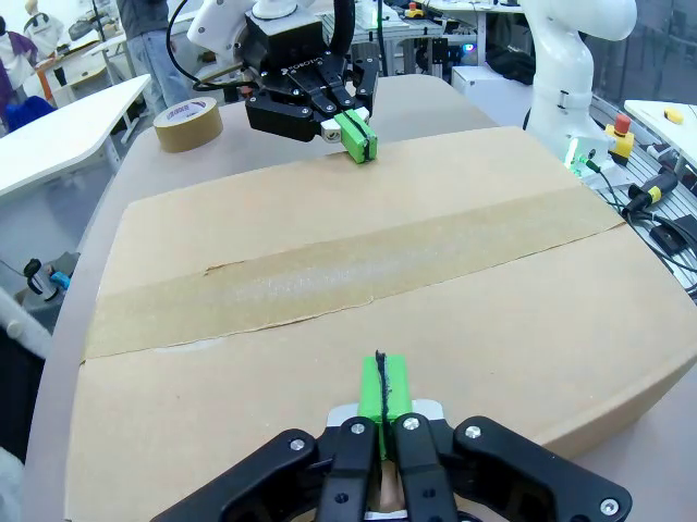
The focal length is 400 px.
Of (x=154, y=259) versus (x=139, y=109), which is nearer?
(x=154, y=259)

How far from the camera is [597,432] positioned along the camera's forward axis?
15.9 centimetres

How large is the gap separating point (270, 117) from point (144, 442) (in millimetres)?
247

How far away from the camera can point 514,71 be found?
68.47 inches

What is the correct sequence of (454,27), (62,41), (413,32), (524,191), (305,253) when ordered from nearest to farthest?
(305,253)
(524,191)
(413,32)
(454,27)
(62,41)

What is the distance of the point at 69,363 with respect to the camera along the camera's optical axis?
30.2 cm

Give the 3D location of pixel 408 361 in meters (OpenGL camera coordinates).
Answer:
(0.026, -0.040, -0.159)

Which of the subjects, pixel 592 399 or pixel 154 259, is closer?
pixel 592 399

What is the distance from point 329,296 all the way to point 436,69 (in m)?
2.172

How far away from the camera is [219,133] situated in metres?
0.592

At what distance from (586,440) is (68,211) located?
2921 millimetres

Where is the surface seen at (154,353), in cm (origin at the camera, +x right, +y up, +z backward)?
(-9.2, -4.2, -17.0)

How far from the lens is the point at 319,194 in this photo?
256 millimetres

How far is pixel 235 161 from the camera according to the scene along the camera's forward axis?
522 mm

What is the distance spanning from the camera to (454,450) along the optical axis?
0.310 ft

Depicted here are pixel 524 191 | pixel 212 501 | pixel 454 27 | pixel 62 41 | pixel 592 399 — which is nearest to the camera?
pixel 212 501

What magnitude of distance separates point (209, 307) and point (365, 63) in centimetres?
24.6

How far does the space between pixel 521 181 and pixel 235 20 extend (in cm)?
28.1

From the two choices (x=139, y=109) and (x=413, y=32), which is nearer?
(x=413, y=32)

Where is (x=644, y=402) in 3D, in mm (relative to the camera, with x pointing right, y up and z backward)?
(159, -73, -160)

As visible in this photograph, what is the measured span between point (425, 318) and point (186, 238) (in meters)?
0.151

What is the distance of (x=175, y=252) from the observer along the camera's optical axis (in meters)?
0.221

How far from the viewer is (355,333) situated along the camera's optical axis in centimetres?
17.1
